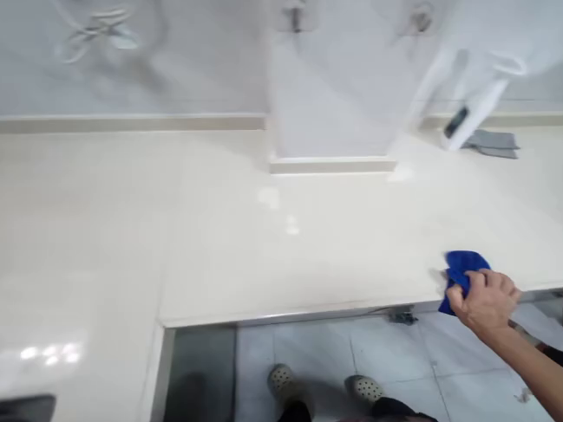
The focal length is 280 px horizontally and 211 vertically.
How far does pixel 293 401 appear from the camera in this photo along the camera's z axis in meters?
0.950

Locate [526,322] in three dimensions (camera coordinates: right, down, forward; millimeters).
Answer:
(1165, 704, 1167)

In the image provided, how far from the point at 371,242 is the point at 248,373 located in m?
0.943

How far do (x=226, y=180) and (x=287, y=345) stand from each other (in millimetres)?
943

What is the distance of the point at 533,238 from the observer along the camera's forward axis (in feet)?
1.929

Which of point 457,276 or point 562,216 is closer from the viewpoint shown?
point 457,276

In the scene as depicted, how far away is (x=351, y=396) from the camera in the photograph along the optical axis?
38.19 inches

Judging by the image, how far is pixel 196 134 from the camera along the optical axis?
0.678m

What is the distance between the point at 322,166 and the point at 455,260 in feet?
1.231

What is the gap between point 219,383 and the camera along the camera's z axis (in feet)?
3.376

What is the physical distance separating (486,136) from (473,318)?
0.633 meters

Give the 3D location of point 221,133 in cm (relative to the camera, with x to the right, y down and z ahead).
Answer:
(-12.9, -22.9, 67.1)

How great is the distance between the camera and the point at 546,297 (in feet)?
3.901

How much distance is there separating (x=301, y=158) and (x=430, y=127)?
1.312 ft

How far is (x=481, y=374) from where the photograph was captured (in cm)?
103.2

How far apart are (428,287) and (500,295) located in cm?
11.2

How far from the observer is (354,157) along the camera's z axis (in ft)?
2.028

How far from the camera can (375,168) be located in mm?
641

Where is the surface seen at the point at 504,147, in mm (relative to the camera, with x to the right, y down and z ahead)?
(603, -230, 700)
